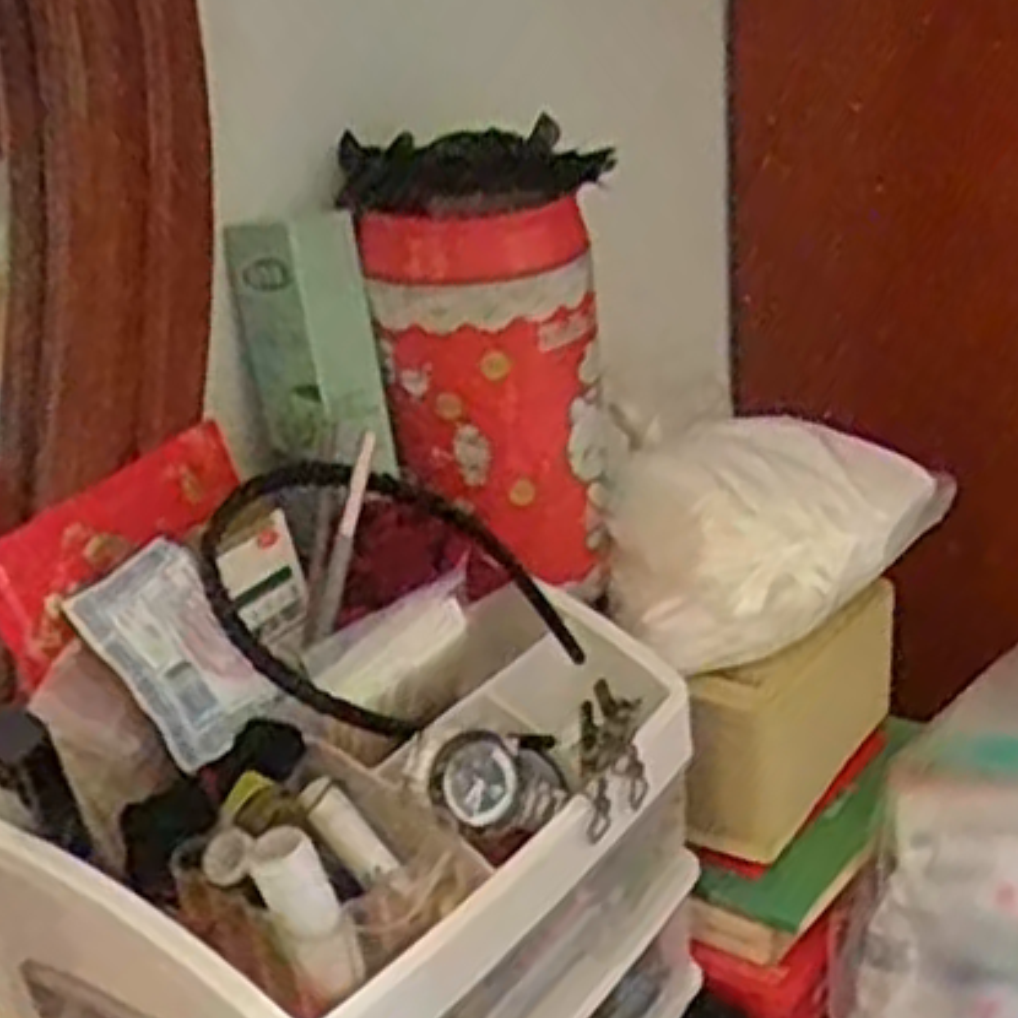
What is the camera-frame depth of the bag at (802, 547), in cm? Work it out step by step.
Edge pixels: (609, 501), (953, 501)
Real span across the line of sight: about 16.0 cm
Span in the image = 953 - 609 = 344 px
Focal length: about 1430 px
Distance = focal length * real span / span in the image = 1430 * 16.0 / 344 = 66.5 cm
